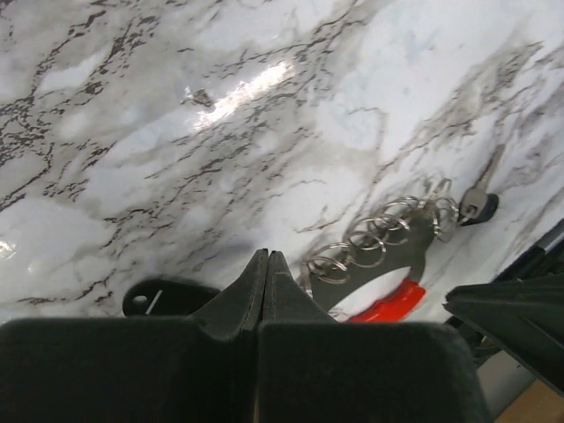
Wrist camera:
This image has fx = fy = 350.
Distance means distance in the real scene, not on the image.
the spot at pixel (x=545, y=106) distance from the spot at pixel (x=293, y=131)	20.4 cm.
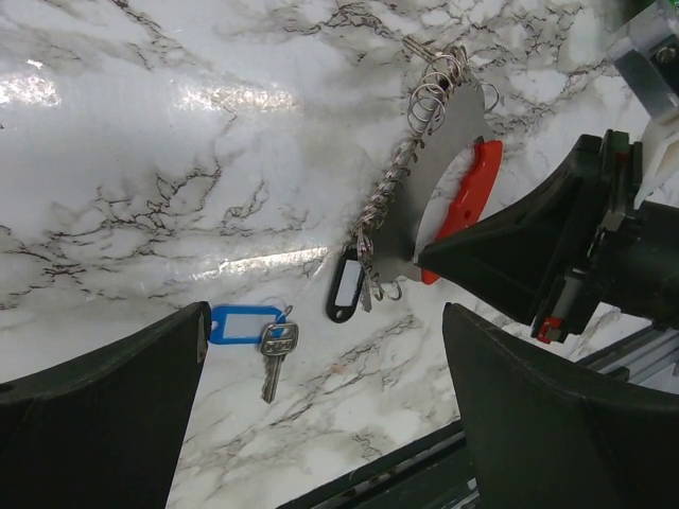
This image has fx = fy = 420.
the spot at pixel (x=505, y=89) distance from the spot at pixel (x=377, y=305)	18.8 cm.
